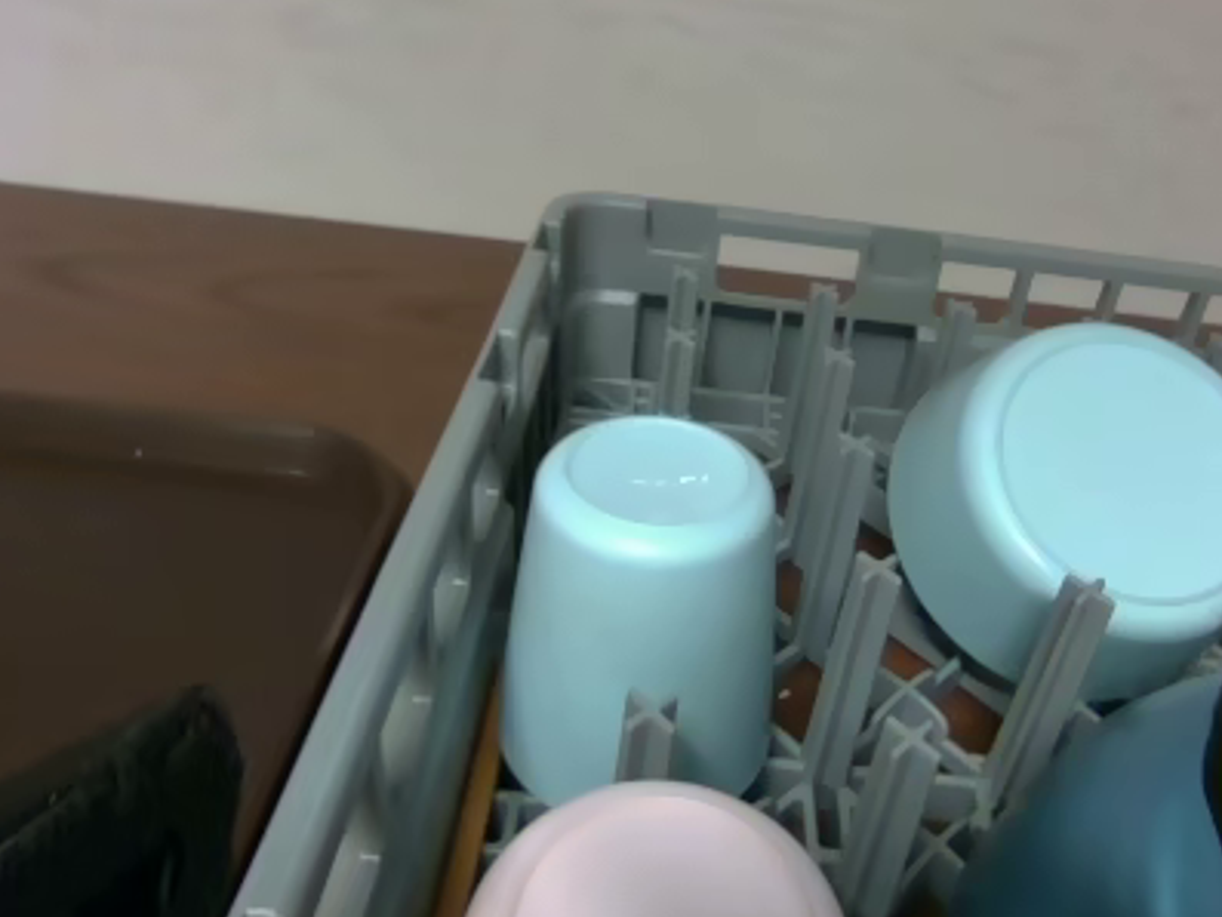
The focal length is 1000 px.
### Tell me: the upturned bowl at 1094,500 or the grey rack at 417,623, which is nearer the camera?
grey rack

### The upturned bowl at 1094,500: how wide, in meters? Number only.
0.11

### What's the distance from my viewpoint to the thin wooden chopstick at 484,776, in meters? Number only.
0.26

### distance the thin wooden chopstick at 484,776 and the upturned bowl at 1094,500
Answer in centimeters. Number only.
18

